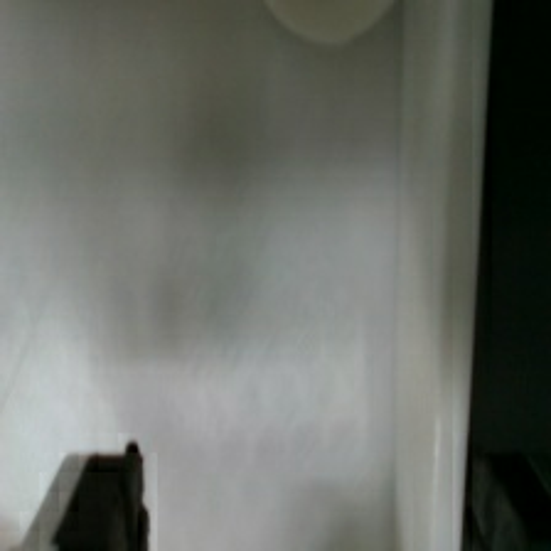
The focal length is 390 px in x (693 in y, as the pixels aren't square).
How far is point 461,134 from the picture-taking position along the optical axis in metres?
0.099

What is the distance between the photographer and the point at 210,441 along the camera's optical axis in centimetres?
11.4

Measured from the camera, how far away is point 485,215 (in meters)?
0.089

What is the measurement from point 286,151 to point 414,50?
3.4 centimetres

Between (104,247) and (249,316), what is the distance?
0.129 feet

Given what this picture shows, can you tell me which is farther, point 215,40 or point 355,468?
point 355,468

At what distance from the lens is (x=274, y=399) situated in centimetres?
11.2

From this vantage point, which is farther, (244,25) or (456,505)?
(456,505)

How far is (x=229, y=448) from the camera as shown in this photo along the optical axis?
0.375ft

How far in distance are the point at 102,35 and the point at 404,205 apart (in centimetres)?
7.8

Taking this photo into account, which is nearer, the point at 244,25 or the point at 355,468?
the point at 244,25

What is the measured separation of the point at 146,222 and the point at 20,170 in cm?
3.1

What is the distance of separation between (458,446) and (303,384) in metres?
0.048

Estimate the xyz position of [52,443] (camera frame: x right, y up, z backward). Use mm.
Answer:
(-65, -28, -112)

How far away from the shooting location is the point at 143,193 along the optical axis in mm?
100

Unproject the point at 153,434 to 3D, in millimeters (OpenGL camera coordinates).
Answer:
(-36, -26, -113)

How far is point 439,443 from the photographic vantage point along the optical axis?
0.116 m

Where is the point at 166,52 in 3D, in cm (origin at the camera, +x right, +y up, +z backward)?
(-2.7, 2.9, -9.3)

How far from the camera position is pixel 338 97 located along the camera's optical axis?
9.6cm

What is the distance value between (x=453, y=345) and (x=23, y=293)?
0.117 m

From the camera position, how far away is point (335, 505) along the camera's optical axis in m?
0.117
